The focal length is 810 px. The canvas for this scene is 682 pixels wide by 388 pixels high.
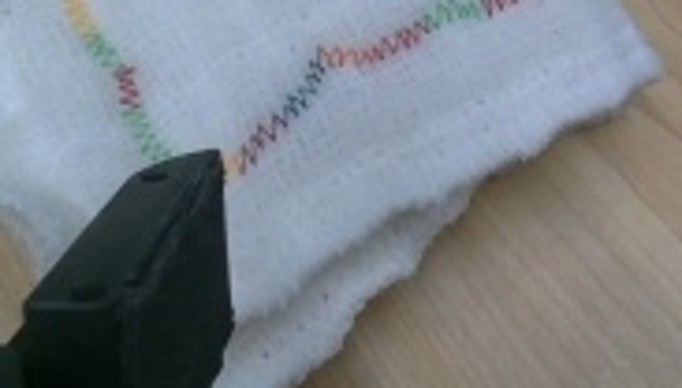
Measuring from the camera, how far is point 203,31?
0.505 feet

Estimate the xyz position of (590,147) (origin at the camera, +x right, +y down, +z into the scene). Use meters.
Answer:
(0.056, -0.011, 0.178)

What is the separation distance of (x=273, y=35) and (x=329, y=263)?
4.5cm

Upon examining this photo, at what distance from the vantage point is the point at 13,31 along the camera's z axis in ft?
0.503

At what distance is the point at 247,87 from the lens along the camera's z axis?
0.150 meters

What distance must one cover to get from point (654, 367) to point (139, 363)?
119 millimetres

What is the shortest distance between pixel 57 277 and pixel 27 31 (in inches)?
3.74

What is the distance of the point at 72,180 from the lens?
0.145m

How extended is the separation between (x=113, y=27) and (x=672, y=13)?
0.440 feet

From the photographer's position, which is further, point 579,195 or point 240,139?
point 579,195

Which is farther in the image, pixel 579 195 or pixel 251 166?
pixel 579 195

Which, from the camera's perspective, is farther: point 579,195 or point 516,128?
point 579,195

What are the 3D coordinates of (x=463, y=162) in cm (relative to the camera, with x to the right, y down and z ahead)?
(2.3, -0.6, 14.9)

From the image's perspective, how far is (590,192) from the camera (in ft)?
0.569

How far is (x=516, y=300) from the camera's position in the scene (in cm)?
16.2

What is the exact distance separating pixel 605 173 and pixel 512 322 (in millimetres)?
42

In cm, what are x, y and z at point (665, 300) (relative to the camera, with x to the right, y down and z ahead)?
(6.7, 2.2, 16.5)

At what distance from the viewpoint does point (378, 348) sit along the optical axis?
0.510 feet

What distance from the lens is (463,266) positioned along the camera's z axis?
0.537 ft

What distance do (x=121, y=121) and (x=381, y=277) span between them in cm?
5.5

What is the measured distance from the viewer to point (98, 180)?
0.145 m
